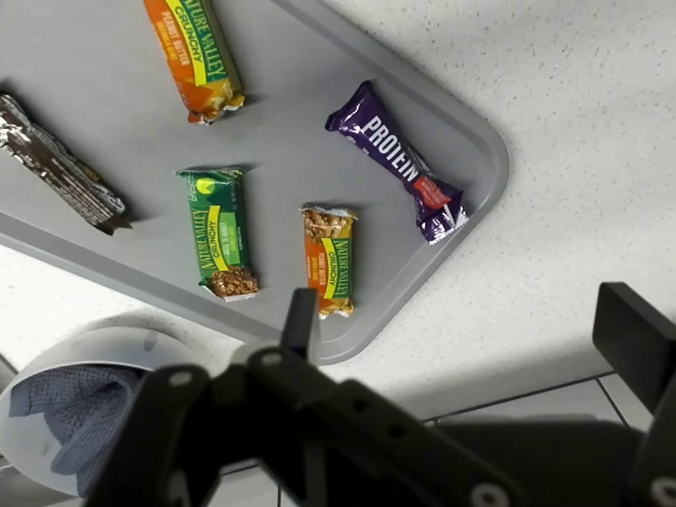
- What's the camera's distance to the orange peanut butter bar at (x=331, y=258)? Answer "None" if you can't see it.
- 457 mm
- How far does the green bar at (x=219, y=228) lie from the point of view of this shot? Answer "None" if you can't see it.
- 437 mm
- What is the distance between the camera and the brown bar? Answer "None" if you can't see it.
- 387 mm
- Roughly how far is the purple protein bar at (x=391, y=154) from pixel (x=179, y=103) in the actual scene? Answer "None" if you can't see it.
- 168 mm
